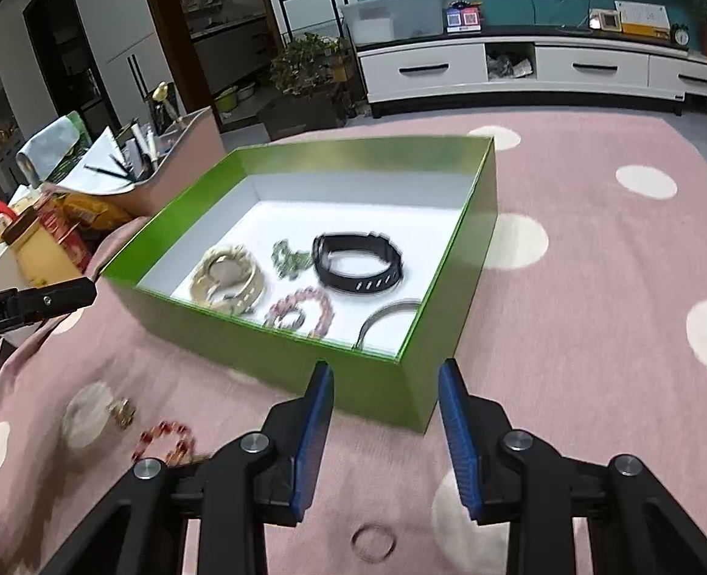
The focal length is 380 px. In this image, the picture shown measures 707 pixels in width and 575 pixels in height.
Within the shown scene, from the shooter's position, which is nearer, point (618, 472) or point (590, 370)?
point (618, 472)

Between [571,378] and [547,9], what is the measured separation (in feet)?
6.807

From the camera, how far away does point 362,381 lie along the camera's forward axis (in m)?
0.164

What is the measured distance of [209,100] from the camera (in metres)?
2.513

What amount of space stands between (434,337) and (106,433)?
10.47 inches

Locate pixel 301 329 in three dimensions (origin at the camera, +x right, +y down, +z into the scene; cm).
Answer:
(-3.7, 3.0, 26.4)

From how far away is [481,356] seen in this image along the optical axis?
0.212m

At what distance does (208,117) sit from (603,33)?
1828 millimetres

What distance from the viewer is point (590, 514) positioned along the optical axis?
0.060 meters

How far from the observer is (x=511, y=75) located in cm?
146.9

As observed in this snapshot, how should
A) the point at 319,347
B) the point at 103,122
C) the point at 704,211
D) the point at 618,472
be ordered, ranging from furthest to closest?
the point at 103,122, the point at 704,211, the point at 319,347, the point at 618,472

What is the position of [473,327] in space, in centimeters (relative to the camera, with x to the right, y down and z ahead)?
(7.6, 2.6, 22.9)

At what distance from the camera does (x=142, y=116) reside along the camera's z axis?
2449 mm

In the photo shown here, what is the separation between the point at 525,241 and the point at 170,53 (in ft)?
9.161

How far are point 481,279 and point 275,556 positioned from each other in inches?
8.74

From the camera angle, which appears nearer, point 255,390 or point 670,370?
point 670,370

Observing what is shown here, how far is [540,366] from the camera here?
0.195m

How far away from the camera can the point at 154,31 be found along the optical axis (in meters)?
1.893

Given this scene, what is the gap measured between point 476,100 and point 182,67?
205.0 centimetres

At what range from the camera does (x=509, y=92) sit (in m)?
1.520

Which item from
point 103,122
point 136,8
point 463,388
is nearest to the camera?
point 463,388

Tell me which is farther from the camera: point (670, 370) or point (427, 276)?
point (427, 276)

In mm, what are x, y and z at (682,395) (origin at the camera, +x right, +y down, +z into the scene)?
(186, 65, 146)
